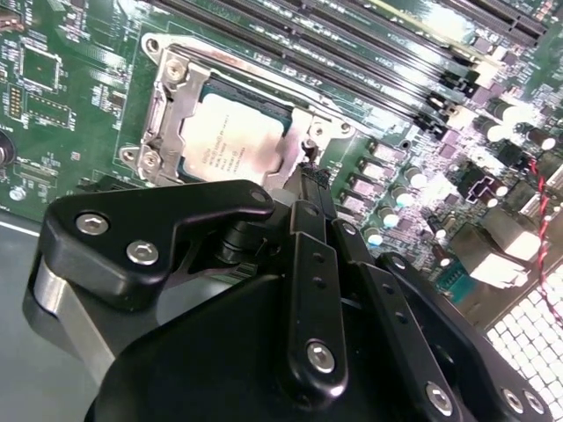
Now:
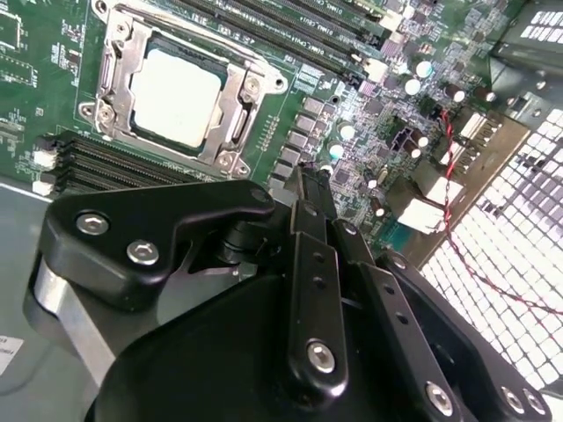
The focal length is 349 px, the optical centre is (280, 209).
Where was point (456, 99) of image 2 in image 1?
[544, 147]
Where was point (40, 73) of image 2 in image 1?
[78, 116]
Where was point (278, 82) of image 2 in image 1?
[344, 126]
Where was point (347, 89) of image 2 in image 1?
[420, 133]
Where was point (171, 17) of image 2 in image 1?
[230, 57]
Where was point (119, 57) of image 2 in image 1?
[170, 100]
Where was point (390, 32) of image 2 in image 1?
[475, 74]
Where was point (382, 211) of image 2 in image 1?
[447, 261]
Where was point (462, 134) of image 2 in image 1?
[548, 184]
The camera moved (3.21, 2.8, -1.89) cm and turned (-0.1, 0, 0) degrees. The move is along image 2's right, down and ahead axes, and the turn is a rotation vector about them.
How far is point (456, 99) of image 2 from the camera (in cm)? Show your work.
Match in image 1: (544, 147)
Lens distortion: small
With the camera's turn undone = (544, 147) rotated by (0.1, 0, 0) degrees = (544, 146)
Disparity in x = 544 - 456 = 88 px
Pixels from centre = 544 - 280 = 264 px
Depth = (focal length * move right - pixels from centre * move ahead) / disparity = (349 * 3.21 - 264 * (-1.89)) / 88 = (1120.29 - (-498.96)) / 88 = 1619.25 / 88 = 18.4 cm
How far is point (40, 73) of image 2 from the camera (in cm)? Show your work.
Match in image 1: (78, 116)
Lens distortion: small
With the camera's turn undone = (78, 116) rotated by (0.1, 0, 0) degrees = (78, 115)
Disparity in y = 115 - 73 = 42 px
Pixels from centre = 115 - 209 = -94 px
Depth = (focal length * move down - pixels from centre * move ahead) / disparity = (349 * 2.8 - (-94) * (-1.89)) / 42 = (977.2 - 177.66) / 42 = 799.54 / 42 = 19.0 cm
